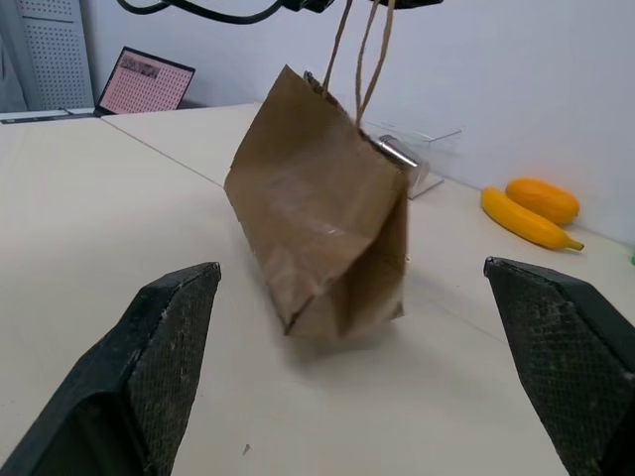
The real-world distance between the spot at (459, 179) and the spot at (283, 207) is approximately 53.4 cm.
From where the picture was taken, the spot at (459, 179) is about 72.8 cm away.
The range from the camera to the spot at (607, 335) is 6.3 cm.
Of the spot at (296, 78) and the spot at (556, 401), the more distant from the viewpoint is the spot at (296, 78).
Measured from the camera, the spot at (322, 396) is 26.5 cm away.
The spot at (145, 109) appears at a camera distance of 113.6 cm.
